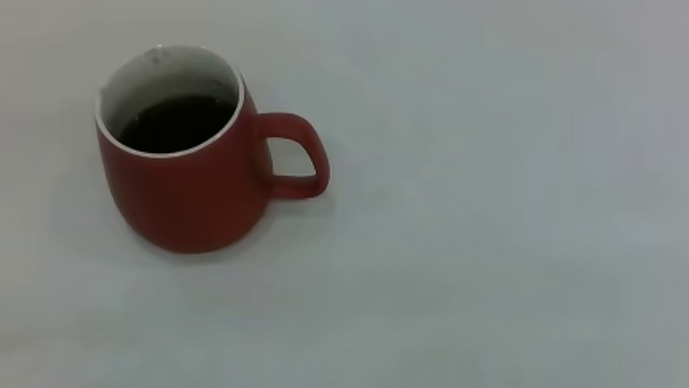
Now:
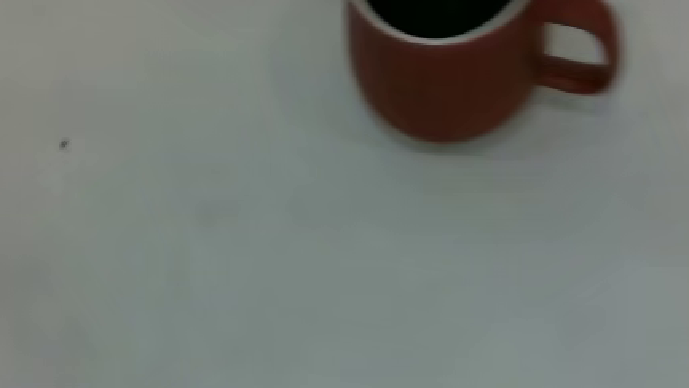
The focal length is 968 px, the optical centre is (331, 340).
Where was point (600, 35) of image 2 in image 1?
[304, 145]
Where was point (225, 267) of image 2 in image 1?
[28, 382]
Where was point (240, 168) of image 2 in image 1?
[32, 303]
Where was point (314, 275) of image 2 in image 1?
[110, 373]
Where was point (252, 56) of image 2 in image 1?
[32, 218]
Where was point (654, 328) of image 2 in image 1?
[398, 359]
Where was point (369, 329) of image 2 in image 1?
out of view
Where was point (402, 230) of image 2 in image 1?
[181, 325]
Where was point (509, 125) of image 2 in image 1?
[254, 234]
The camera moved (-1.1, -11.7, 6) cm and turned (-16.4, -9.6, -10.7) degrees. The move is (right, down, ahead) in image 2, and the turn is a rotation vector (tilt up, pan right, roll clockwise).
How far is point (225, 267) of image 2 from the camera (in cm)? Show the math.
Match in image 1: (28, 382)
Lens distortion: small
With the camera's turn undone = (28, 382) rotated by (16.4, 9.6, 10.7) degrees = (215, 62)
Disparity in y = 62 − 267 = -205 px
Pixels from centre = 62 − 340 = -278 px
Depth = (focal length × move down − pixels from centre × move ahead) / disparity = (968 × (-11.7) − (-278) × 6) / (-205) = (-11325.6 − (-1668)) / (-205) = -9657.6 / (-205) = 47.1 cm
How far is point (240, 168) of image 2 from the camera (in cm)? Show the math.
Match in image 1: (32, 303)
Lens distortion: small
With the camera's turn undone = (32, 303) rotated by (16.4, 9.6, 10.7) degrees = (229, -20)
Disparity in y = -20 − 168 = -188 px
Pixels from centre = -20 − 340 = -360 px
Depth = (focal length × move down − pixels from centre × move ahead) / disparity = (968 × (-11.7) − (-360) × 6) / (-188) = (-11325.6 − (-2160)) / (-188) = -9165.6 / (-188) = 48.8 cm
